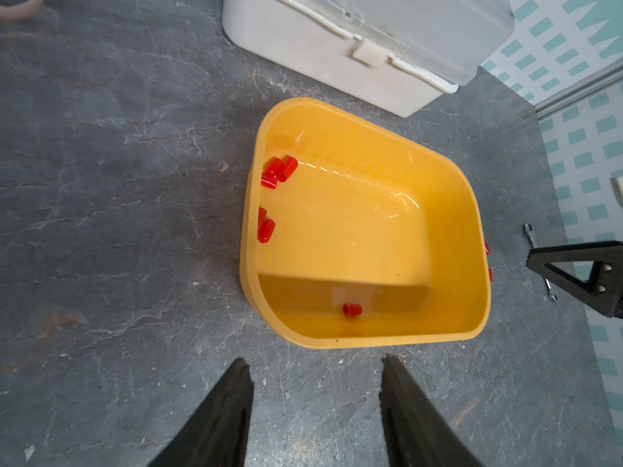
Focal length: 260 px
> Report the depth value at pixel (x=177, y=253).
Roughly 0.187 m from the viewpoint.
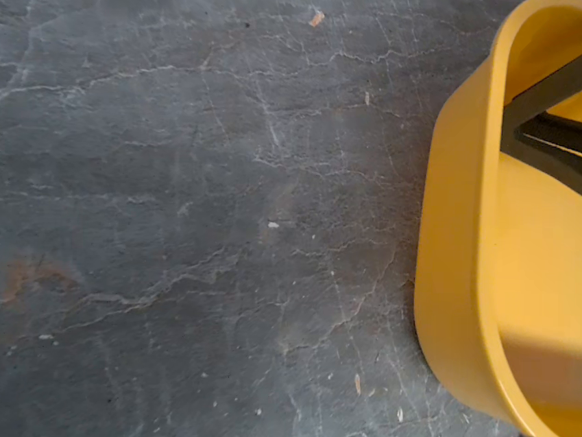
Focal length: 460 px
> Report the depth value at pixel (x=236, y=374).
Roughly 0.168 m from the viewpoint.
